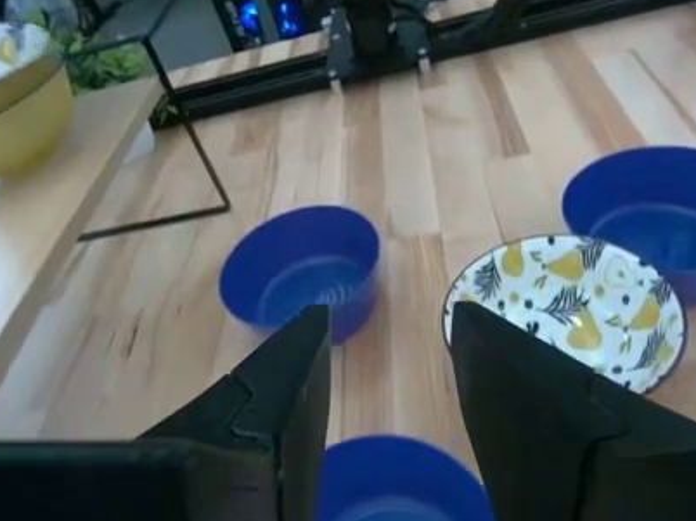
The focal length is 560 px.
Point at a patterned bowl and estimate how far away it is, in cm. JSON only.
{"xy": [567, 286], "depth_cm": 34.8}
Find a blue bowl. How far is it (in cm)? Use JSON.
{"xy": [674, 201], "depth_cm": 40.0}
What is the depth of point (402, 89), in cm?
65.7
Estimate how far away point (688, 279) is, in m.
0.313
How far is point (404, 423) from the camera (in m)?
0.342
